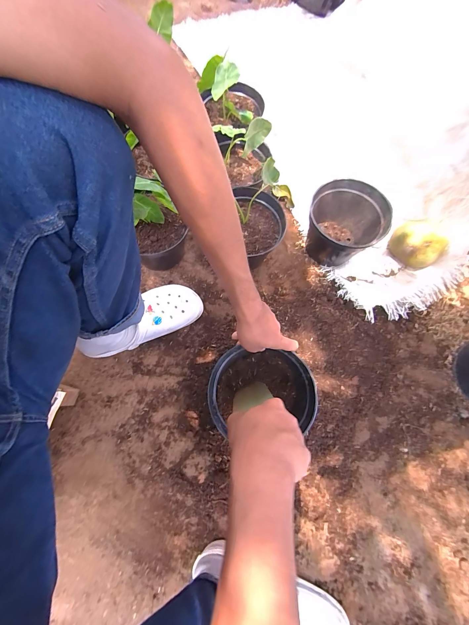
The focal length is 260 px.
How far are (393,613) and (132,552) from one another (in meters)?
0.490

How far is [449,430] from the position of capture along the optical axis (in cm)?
57.9

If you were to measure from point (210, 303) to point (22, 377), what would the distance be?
0.394m

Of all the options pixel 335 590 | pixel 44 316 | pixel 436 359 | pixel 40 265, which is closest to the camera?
pixel 40 265

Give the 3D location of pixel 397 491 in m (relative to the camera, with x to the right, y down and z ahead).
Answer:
(0.338, 0.372, 0.545)

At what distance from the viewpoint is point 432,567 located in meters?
0.503

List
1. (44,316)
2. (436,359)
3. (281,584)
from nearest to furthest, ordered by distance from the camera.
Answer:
(281,584) → (44,316) → (436,359)

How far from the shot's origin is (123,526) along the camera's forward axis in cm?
49.9

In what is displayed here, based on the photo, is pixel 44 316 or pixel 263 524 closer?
pixel 263 524

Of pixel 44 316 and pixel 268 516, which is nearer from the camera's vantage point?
pixel 268 516

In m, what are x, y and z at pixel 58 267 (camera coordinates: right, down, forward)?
(-0.156, -0.040, 0.233)

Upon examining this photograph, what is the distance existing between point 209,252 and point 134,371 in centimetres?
41.3

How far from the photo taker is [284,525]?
19.3 cm

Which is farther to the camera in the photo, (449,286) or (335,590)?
(449,286)

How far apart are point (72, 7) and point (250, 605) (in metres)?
0.356

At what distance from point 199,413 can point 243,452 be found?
0.331 m

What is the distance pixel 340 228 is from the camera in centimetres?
70.1

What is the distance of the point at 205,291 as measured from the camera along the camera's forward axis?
25.76 inches

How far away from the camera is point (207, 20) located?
984mm

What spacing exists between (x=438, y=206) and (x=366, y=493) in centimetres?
69.3

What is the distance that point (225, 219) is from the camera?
0.266 meters

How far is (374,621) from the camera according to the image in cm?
47.3

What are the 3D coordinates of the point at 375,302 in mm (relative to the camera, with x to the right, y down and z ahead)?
(347, -24, 645)
